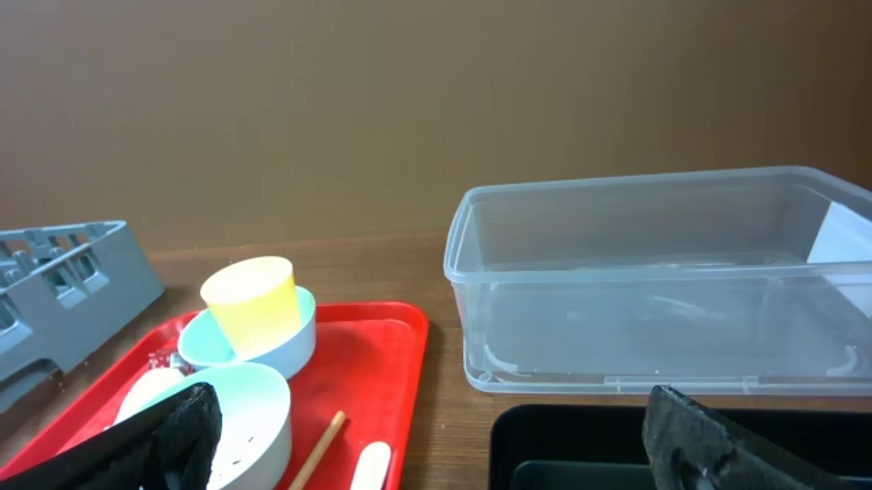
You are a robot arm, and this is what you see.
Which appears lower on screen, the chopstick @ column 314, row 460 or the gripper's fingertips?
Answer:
The chopstick @ column 314, row 460 is lower in the frame.
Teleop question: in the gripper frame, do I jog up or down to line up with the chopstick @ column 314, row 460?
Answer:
For pointing at the chopstick @ column 314, row 460, the required vertical shift in gripper coordinates is down.
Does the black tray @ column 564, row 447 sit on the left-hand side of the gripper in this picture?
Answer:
No
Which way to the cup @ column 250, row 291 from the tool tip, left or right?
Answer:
Pretty sure it's left.
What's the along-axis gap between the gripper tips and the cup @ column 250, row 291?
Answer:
That'd be 23.2 cm.
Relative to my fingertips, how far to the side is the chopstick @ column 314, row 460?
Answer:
Roughly 8.0 cm left for the chopstick @ column 314, row 460.
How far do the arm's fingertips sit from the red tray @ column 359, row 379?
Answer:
It's 29.6 cm.
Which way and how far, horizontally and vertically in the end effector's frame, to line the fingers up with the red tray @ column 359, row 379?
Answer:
In the gripper's frame, pointing the fingers straight at the red tray @ column 359, row 379 calls for a shift of 6.3 cm left and 18.8 cm down.
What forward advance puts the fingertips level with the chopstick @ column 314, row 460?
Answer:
That'd be 13.6 cm.
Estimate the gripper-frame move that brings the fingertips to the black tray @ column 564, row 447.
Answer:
Shift 8.1 cm right, 15.6 cm down and 12.4 cm forward.
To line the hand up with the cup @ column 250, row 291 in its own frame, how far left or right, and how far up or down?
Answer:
To line the gripper up with the cup @ column 250, row 291 in its own frame, it should move 14.7 cm left and 11.1 cm down.
